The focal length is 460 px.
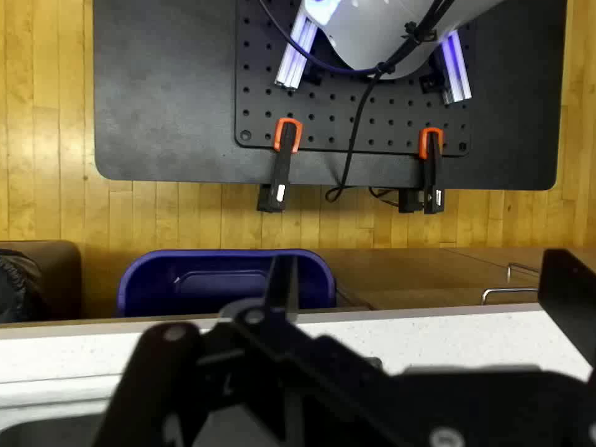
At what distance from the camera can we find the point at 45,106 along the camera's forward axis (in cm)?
116.0

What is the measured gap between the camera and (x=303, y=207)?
51.54 inches

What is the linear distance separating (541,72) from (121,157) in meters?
0.535

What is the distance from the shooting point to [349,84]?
534mm

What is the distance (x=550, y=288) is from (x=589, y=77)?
162.7 centimetres

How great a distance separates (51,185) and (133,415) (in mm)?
1242

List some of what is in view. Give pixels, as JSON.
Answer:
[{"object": "blue bin", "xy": [225, 282]}]

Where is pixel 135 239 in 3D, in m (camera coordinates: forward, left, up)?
(1.229, 0.422, -0.041)

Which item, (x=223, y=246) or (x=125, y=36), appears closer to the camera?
(x=125, y=36)

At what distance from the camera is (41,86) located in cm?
115.4

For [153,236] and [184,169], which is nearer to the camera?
[184,169]

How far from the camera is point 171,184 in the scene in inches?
48.75

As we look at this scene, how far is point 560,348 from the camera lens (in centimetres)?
56.6

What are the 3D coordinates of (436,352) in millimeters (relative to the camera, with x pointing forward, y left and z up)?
(529, -165, -154)

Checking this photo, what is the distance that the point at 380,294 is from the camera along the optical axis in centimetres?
82.0

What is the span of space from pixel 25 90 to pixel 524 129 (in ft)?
3.682

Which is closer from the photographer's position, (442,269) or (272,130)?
(272,130)

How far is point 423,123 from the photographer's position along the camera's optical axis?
556 millimetres
